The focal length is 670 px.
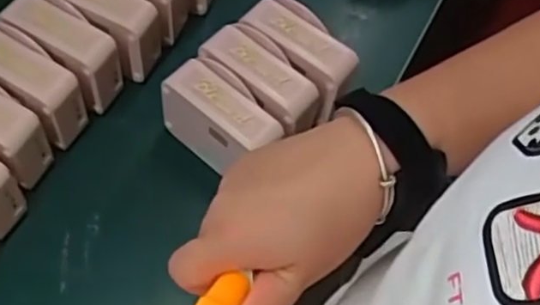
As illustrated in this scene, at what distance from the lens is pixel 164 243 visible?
680mm

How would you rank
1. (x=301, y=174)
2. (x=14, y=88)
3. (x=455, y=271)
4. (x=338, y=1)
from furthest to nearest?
(x=338, y=1), (x=14, y=88), (x=301, y=174), (x=455, y=271)

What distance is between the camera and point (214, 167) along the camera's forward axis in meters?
0.691

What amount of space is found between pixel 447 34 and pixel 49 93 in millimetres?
477

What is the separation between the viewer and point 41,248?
65.4 cm

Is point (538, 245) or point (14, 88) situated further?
point (14, 88)

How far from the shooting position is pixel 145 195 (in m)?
0.694

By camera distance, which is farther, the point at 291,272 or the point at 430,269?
the point at 291,272

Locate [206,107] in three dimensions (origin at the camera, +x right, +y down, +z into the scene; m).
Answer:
(-0.060, -0.042, 0.628)

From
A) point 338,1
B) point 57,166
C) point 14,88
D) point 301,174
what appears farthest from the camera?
point 338,1

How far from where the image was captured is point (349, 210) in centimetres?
35.4

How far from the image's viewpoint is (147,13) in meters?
0.674

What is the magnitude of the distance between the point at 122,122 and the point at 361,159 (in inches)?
16.66

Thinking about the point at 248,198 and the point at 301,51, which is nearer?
the point at 248,198

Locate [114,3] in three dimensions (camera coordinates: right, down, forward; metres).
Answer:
(-0.161, -0.154, 0.678)

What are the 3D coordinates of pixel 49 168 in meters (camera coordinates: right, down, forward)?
(-0.229, 0.017, 0.684)

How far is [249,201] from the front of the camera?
34.9 cm

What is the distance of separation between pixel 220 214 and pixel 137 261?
1.104 ft

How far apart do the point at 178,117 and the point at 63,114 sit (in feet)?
0.375

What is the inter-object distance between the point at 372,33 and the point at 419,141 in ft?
1.619

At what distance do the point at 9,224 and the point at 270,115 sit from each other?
0.275 meters

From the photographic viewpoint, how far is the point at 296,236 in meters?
0.348

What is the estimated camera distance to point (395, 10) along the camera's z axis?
0.838 m
